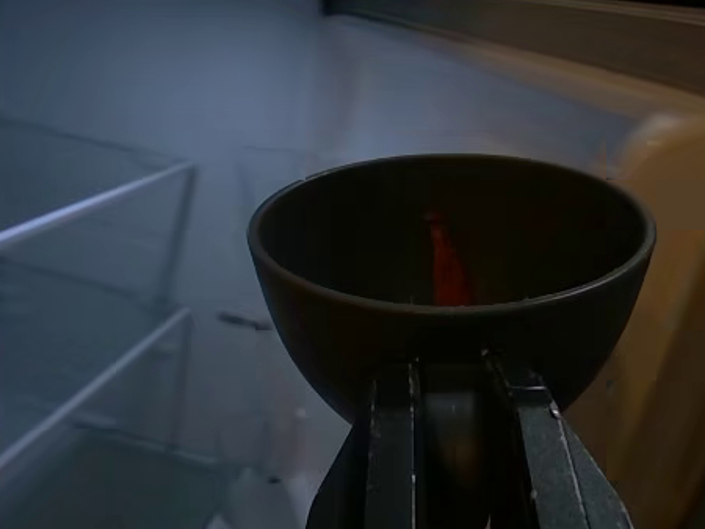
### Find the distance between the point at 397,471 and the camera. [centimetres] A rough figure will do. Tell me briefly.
I'd say 7 centimetres.

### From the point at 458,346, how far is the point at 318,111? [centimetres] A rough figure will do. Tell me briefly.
roughly 54 centimetres

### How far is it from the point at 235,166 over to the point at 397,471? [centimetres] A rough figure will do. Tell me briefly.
It comes to 60 centimetres.

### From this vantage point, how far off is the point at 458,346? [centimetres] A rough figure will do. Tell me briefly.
It's about 10 centimetres away.

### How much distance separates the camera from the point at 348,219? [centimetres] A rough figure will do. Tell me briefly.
Close to 19 centimetres.

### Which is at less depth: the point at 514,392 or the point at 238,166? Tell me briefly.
Going with the point at 514,392.

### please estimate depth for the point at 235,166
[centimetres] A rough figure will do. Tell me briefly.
It's roughly 65 centimetres from the lens.

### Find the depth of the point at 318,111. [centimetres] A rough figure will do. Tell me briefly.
61 centimetres or so.

